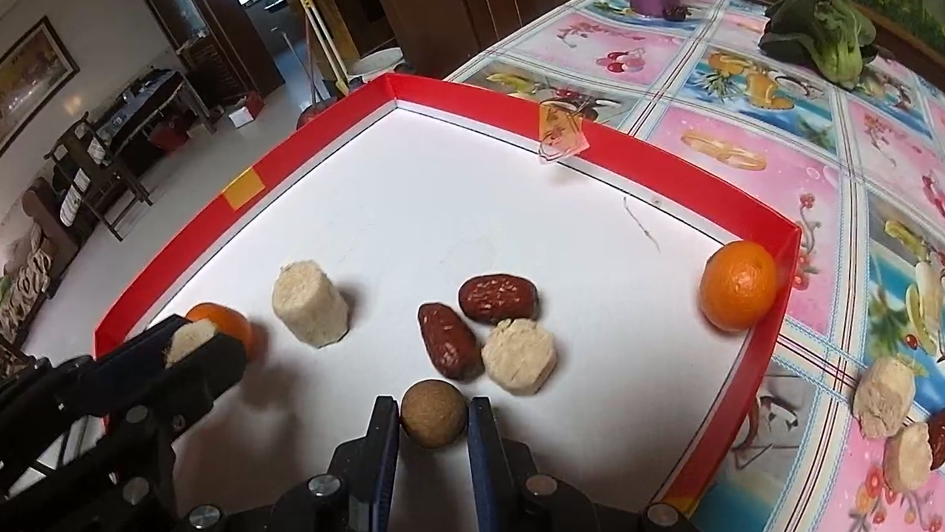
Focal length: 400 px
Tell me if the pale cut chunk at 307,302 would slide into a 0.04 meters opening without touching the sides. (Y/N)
Y.

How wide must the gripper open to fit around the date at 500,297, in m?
0.016 meters.

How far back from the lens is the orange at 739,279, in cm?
9.9 centimeters.

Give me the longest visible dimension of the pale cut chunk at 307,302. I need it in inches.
1.4 inches.

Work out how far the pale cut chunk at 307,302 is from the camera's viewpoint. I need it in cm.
13.8 centimeters.

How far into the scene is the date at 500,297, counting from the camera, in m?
0.130 meters.

